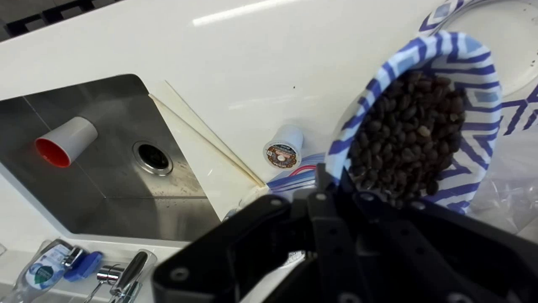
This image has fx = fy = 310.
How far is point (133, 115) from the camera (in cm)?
73.9
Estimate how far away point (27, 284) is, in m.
0.79
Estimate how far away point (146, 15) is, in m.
0.37
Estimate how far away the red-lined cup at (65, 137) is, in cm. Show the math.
True span: about 8.6 cm
Opposite edges: (59, 126), (76, 157)
Span in the image = sqrt((76 - 59)^2 + (157 - 126)^2) = 35 px
Depth = focal length * true span / span in the image = 310 * 8.6 / 35 = 76.2 cm
